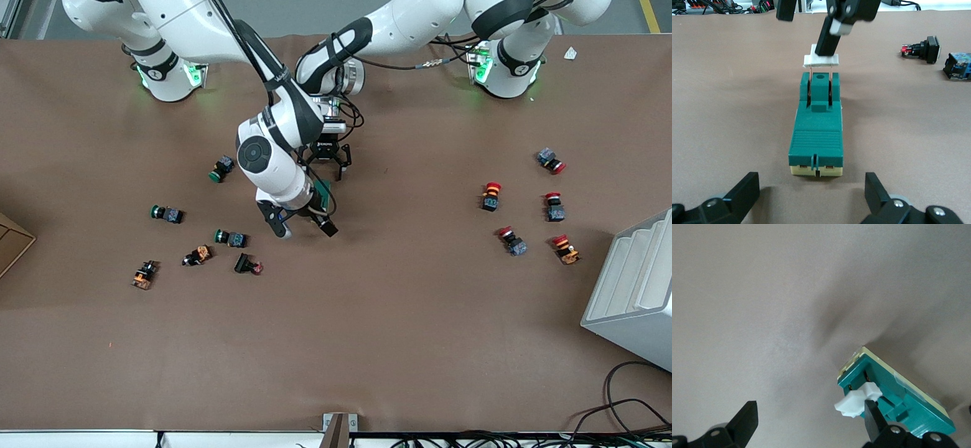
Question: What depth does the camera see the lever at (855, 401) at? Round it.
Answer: about 6 inches

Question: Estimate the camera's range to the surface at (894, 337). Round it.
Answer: about 7 inches

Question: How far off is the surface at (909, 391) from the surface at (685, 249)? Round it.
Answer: about 11 inches

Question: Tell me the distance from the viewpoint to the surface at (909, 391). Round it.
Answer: about 7 inches

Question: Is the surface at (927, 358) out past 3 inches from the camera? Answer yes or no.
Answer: yes

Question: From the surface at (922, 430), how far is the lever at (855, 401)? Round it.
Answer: about 3 inches

